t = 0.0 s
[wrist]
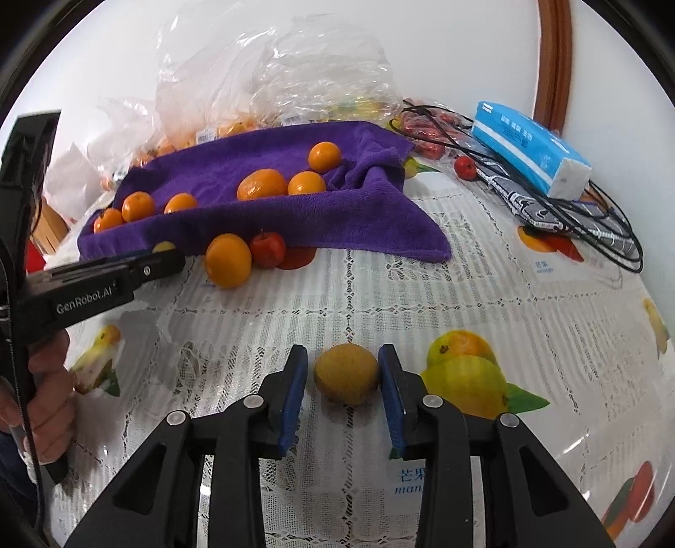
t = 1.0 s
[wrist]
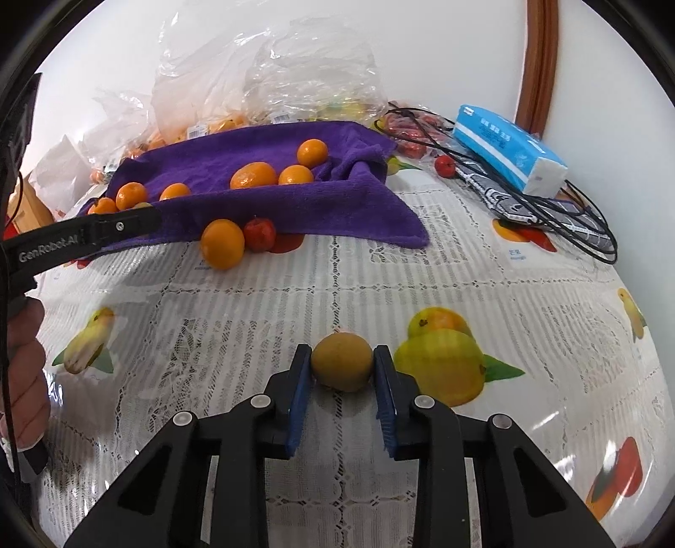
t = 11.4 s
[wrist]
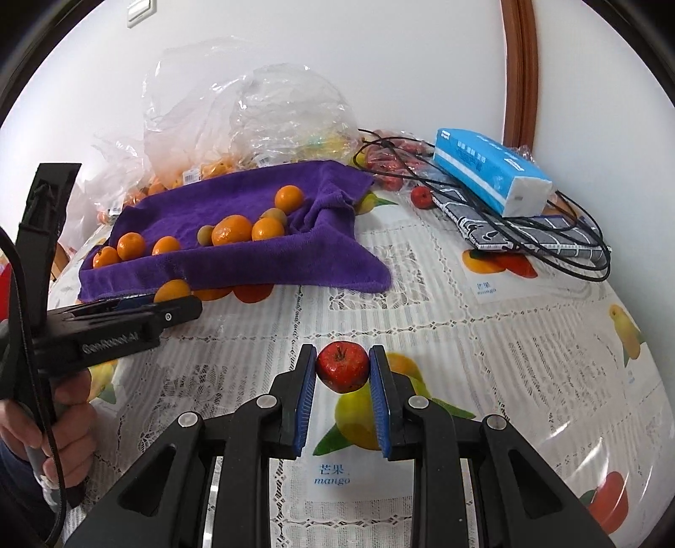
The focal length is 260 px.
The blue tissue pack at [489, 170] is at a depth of two hundred thirty-five millimetres.
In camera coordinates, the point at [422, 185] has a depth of two hundred ninety-nine millimetres.
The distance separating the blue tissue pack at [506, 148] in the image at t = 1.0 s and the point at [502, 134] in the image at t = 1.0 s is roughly nineteen millimetres.
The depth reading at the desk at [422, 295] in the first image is one hundred forty-nine millimetres.
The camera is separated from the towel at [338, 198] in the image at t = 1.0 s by one hundred seventy-three millimetres.
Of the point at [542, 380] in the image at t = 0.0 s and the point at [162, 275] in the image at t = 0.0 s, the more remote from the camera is the point at [162, 275] in the image at t = 0.0 s.
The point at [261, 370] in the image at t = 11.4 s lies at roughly one hundred fifty-five millimetres from the camera.
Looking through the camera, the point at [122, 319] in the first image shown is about one hundred forty-seven millimetres away.
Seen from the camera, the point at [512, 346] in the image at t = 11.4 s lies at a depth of one hundred forty-eight millimetres.
